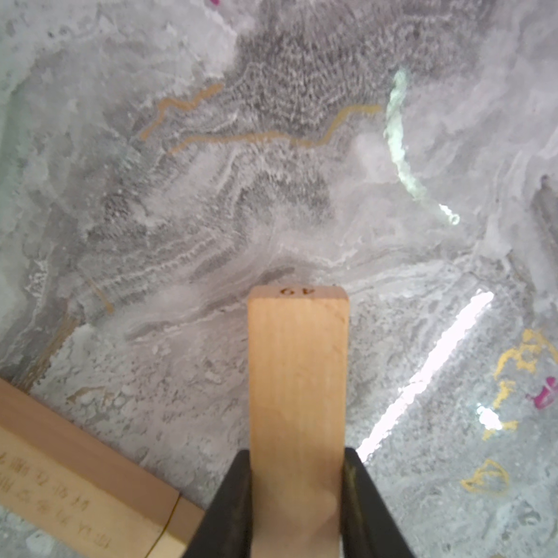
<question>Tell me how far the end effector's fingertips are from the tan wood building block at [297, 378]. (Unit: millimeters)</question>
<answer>33 millimeters</answer>
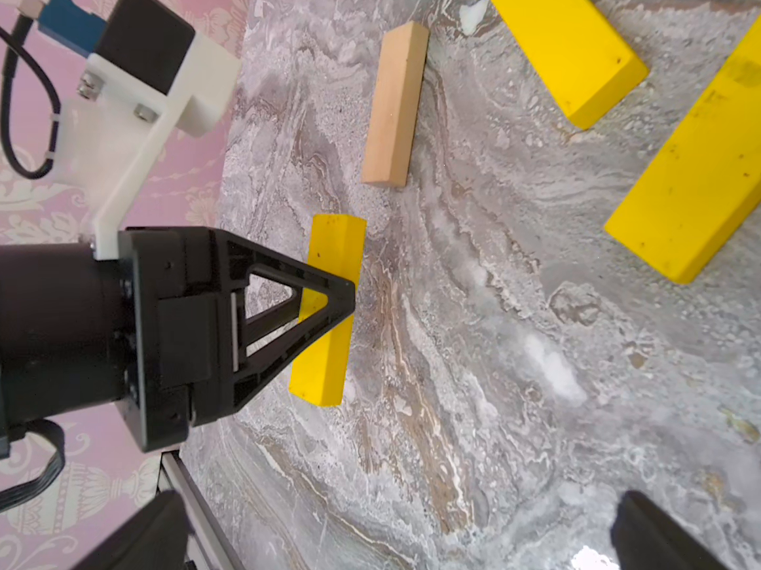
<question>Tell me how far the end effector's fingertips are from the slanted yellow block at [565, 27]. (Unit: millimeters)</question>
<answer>179 millimeters</answer>
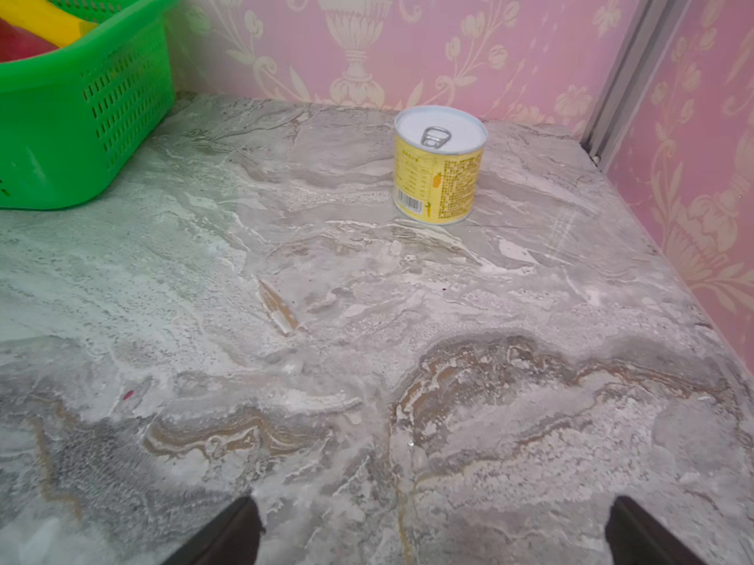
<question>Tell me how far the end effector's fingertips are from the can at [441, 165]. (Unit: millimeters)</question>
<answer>235 millimeters</answer>
